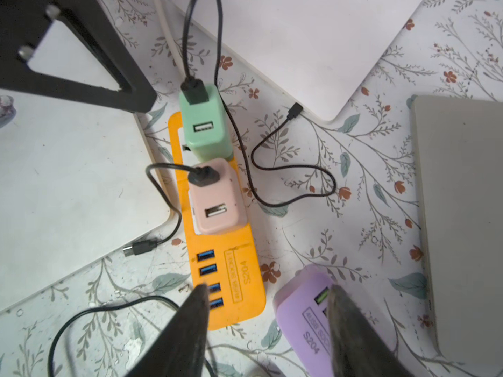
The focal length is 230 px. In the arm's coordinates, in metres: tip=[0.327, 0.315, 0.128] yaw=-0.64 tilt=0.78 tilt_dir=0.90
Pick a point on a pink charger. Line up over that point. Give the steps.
Pink charger: at (216, 197)
Spot straight below the gripper: (265, 273)
Offset right in the picture ≈ -0.031 m
Offset up in the picture ≈ 0.045 m
Picture right, in the arm's axes = (cos(yaw), sin(yaw)) = (cos(-0.64), sin(-0.64)) = (0.802, -0.597)
Picture up, in the arm's axes = (-sin(yaw), cos(yaw)) = (0.597, 0.802)
Move = offset right × picture right + offset up × picture up = -0.031 × (0.802, -0.597) + 0.045 × (0.597, 0.802) = (0.002, 0.055) m
Target = tip + move = (0.327, 0.315) + (0.002, 0.055) = (0.329, 0.370) m
Distance to move = √(0.002² + 0.055²) = 0.055 m
Lined up already (within 0.02 m)? 0.055 ≥ 0.02, so no
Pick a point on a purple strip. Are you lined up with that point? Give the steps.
Purple strip: at (306, 314)
Spot straight below the gripper: (265, 273)
Offset right in the picture ≈ 0.029 m
Offset up in the picture ≈ -0.022 m
Picture right, in the arm's axes = (cos(yaw), sin(yaw)) = (cos(-0.64), sin(-0.64)) = (0.802, -0.597)
Picture up, in the arm's axes = (-sin(yaw), cos(yaw)) = (0.597, 0.802)
Move = offset right × picture right + offset up × picture up = 0.029 × (0.802, -0.597) + (-0.022) × (0.597, 0.802) = (0.010, -0.035) m
Target = tip + move = (0.327, 0.315) + (0.010, -0.035) = (0.337, 0.280) m
Distance to move = √(0.010² + (-0.035)²) = 0.036 m
Lined up (within 0.02 m)? 0.036 ≥ 0.02, so no
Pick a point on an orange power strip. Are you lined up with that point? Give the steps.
Orange power strip: at (248, 251)
Spot straight below the gripper: (265, 273)
Offset right in the picture ≈ -0.014 m
Offset up in the picture ≈ 0.017 m
Picture right, in the arm's axes = (cos(yaw), sin(yaw)) = (cos(-0.64), sin(-0.64)) = (0.802, -0.597)
Picture up, in the arm's axes = (-sin(yaw), cos(yaw)) = (0.597, 0.802)
Move = offset right × picture right + offset up × picture up = -0.014 × (0.802, -0.597) + 0.017 × (0.597, 0.802) = (-0.001, 0.022) m
Target = tip + move = (0.327, 0.315) + (-0.001, 0.022) = (0.326, 0.337) m
Distance to move = √((-0.001)² + 0.022²) = 0.022 m
Lined up (within 0.02 m)? 0.022 ≥ 0.02, so no
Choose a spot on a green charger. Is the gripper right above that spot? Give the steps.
Green charger: at (204, 130)
Spot straight below the gripper: (265, 273)
Offset right in the picture ≈ -0.041 m
Offset up in the picture ≈ 0.085 m
Picture right, in the arm's axes = (cos(yaw), sin(yaw)) = (cos(-0.64), sin(-0.64)) = (0.802, -0.597)
Picture up, in the arm's axes = (-sin(yaw), cos(yaw)) = (0.597, 0.802)
Move = offset right × picture right + offset up × picture up = -0.041 × (0.802, -0.597) + 0.085 × (0.597, 0.802) = (0.018, 0.093) m
Target = tip + move = (0.327, 0.315) + (0.018, 0.093) = (0.345, 0.408) m
Distance to move = √(0.018² + 0.093²) = 0.095 m
Lined up (within 0.02 m)? 0.095 ≥ 0.02, so no
